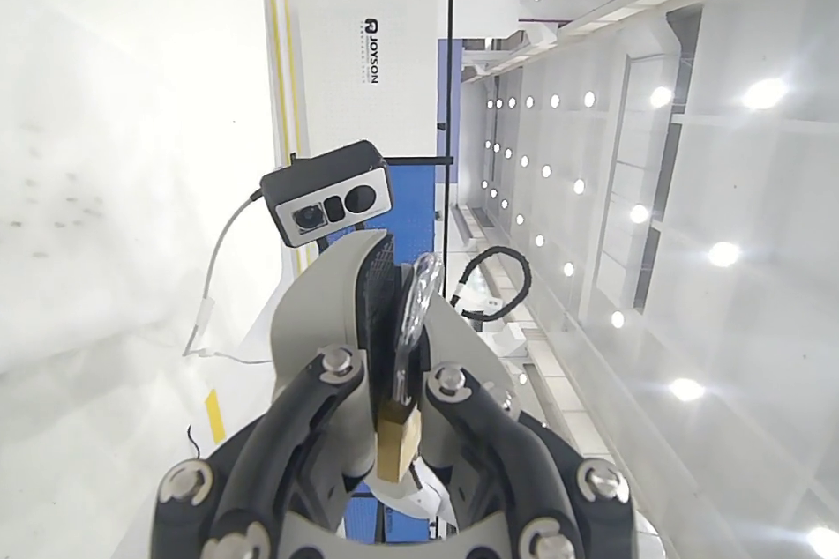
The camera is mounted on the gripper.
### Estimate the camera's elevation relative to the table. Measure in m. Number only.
0.202

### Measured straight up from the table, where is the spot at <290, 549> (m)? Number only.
0.187

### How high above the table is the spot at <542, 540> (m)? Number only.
0.227

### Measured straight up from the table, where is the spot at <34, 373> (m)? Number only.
0.000

